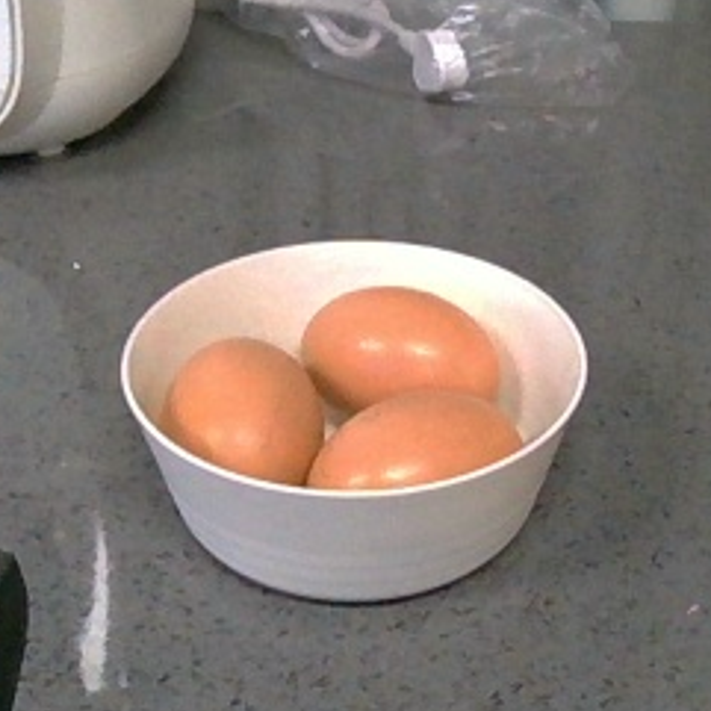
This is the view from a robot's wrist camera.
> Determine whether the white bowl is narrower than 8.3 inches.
yes
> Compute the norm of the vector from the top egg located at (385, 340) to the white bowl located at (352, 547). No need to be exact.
3 inches
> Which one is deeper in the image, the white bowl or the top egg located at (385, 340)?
the top egg
